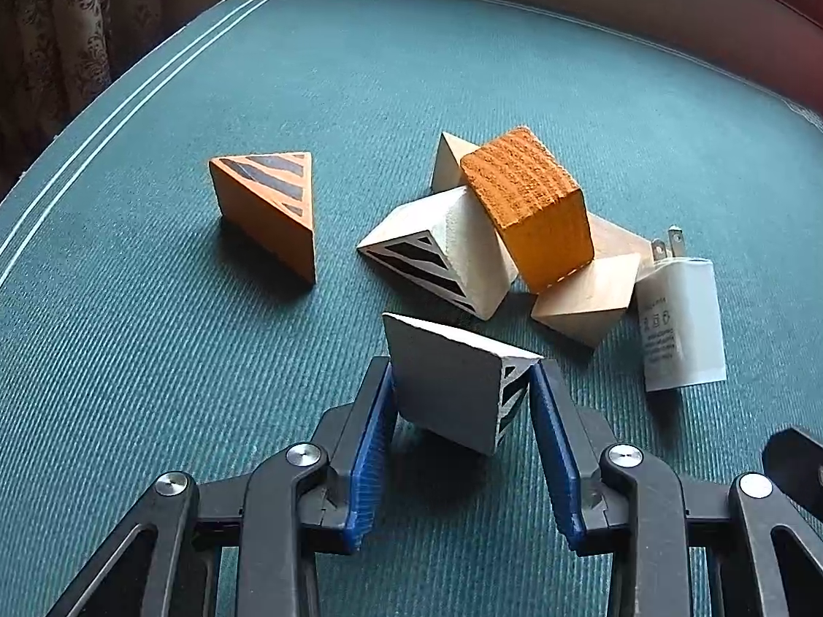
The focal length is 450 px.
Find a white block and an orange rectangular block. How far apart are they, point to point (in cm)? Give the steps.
White block: pixel (442, 240), depth ≈ 15.0 cm
Orange rectangular block: pixel (534, 204), depth ≈ 14.4 cm
Difference across the image ≈ 3.2 cm
Depth difference = 15.0 − 14.4 = 0.6 cm
Total distance = √(difference across the image² + depth difference²) = √(3.2² + 0.6²) = 3.3 cm
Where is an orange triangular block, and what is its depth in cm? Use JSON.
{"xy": [263, 190], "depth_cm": 14.3}
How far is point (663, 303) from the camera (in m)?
0.143
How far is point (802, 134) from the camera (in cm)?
39.8
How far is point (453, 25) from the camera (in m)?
0.357
